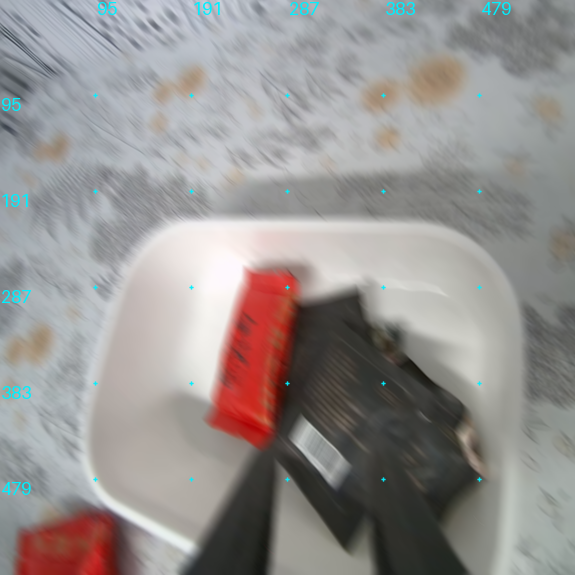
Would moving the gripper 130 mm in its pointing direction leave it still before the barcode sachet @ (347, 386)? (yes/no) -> No
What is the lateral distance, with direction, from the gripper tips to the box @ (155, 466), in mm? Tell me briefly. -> 111 mm left.
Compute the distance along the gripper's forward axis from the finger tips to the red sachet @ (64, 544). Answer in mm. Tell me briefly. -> Still 79 mm.
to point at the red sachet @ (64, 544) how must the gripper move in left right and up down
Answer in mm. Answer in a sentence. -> Jog 193 mm left and 197 mm down.
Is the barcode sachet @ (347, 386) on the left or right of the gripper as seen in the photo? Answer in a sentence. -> That's right.
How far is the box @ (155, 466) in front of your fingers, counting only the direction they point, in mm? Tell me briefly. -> About 84 mm along the axis.
